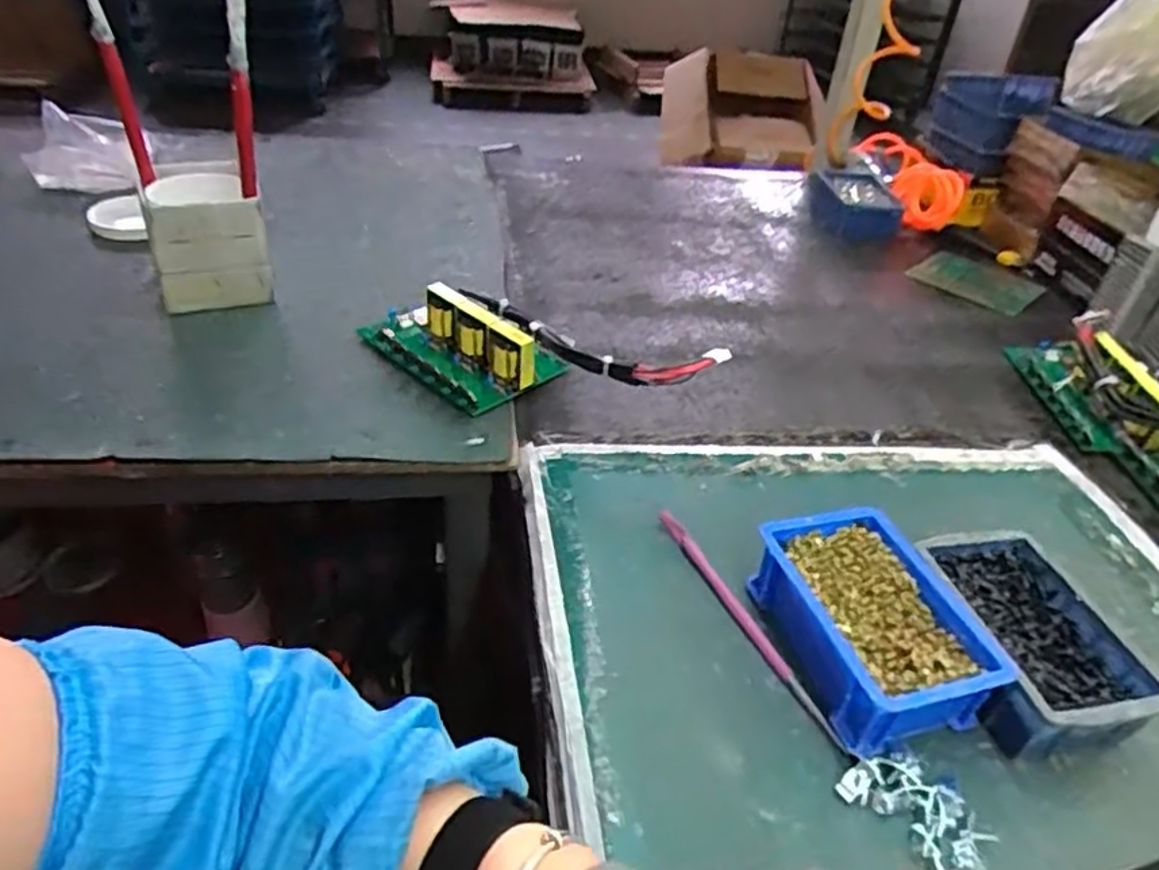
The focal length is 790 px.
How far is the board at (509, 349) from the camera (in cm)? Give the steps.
Opposite edges: (359, 328), (730, 359)
True span ≈ 33.3 cm
Apparent span = √((730 - 359)² + (359 - 328)²) = 372 px
Depth = focal length · true span / apparent span = 790 · 33.3 / 372 = 70.7 cm
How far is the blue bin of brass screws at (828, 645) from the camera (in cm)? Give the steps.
Opposite edges: (780, 520), (955, 729)
True span ≈ 17.4 cm
Apparent span = √((955 - 780)² + (729 - 520)²) = 273 px
Depth = focal length · true span / apparent span = 790 · 17.4 / 273 = 50.4 cm
